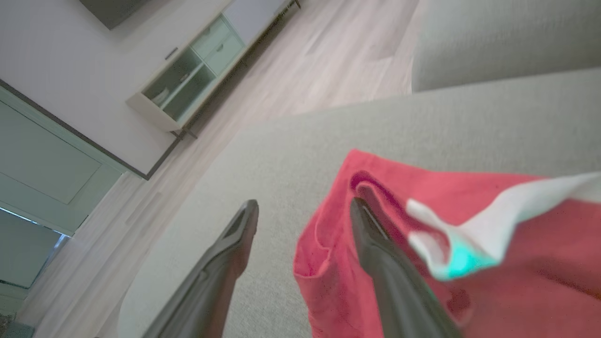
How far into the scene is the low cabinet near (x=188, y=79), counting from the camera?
~1.88 metres.
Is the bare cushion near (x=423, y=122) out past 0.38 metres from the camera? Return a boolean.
False
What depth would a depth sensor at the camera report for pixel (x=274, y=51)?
~2.13 metres.
